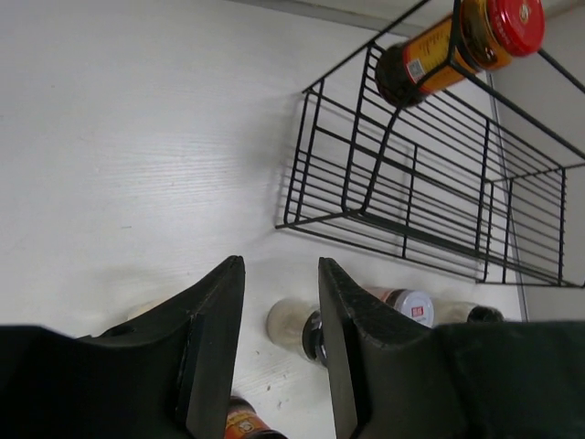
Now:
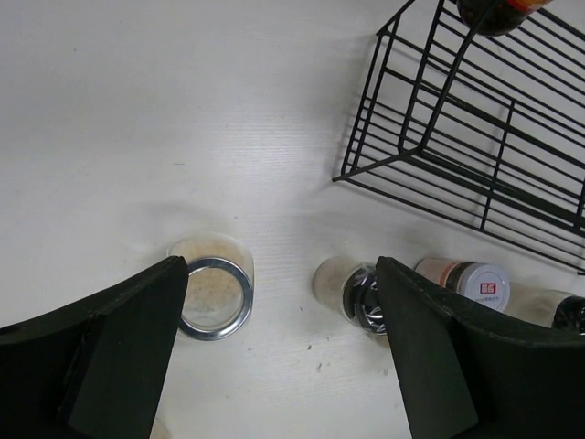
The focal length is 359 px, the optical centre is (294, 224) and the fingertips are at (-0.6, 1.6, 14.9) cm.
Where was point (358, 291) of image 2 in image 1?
[317, 334]
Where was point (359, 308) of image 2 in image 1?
[319, 349]
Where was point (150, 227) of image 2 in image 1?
[100, 294]
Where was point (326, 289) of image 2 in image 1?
[282, 331]
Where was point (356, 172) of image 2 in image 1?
[300, 222]
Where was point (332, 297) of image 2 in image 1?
[289, 339]
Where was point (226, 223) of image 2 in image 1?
[179, 281]
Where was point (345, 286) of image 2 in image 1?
[303, 330]
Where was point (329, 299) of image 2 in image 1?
[285, 341]
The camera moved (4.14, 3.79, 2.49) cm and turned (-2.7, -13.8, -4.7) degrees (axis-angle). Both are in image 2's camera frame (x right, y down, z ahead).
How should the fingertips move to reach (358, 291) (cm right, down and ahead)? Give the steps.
Same point in image 1: (317, 334)
Lens distortion: small
Corrected for the turn = (317, 334) rotated by (2.7, 13.8, 4.7) degrees = (397, 325)
Disparity in x = 397 - 358 = 39 px
Pixels from centre = 397 - 294 = 103 px
Depth = (focal length * move right - pixels from centre * move ahead) / disparity = (359 * 4.14 - 103 * 2.49) / 39 = (1486.26 - 256.47) / 39 = 1229.79 / 39 = 31.5 cm
Right of the camera = (x - centre x) * depth / focal length = (358 - 294) * 31.5 / 359 = 5.6 cm
Down from the camera = (y - centre y) * depth / focal length = (291 - 224) * 31.5 / 359 = 5.9 cm
From the fingertips = (right, down, depth) - fingertips = (5.6, 5.9, 31.5) - (-0.6, 1.6, 14.9) = (6.2, 4.3, 16.6) cm
Is that point where the fingertips would close? no
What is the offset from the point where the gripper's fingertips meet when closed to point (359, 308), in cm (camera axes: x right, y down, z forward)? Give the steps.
Same point in image 1: (319, 349)
Lens distortion: small
Corrected for the turn = (319, 349) rotated by (2.7, 13.8, 4.7) degrees = (398, 341)
Disparity in x = 398 - 359 = 39 px
Pixels from centre = 398 - 294 = 104 px
Depth = (focal length * move right - pixels from centre * move ahead) / disparity = (359 * 4.14 - 104 * 2.49) / 39 = (1486.26 - 258.96) / 39 = 1227.3 / 39 = 31.5 cm
Right of the camera = (x - centre x) * depth / focal length = (359 - 294) * 31.5 / 359 = 5.7 cm
Down from the camera = (y - centre y) * depth / focal length = (308 - 224) * 31.5 / 359 = 7.4 cm
From the fingertips = (right, down, depth) - fingertips = (5.7, 7.4, 31.5) - (-0.6, 1.6, 14.9) = (6.3, 5.8, 16.6) cm
Is that point where the fingertips would close? no
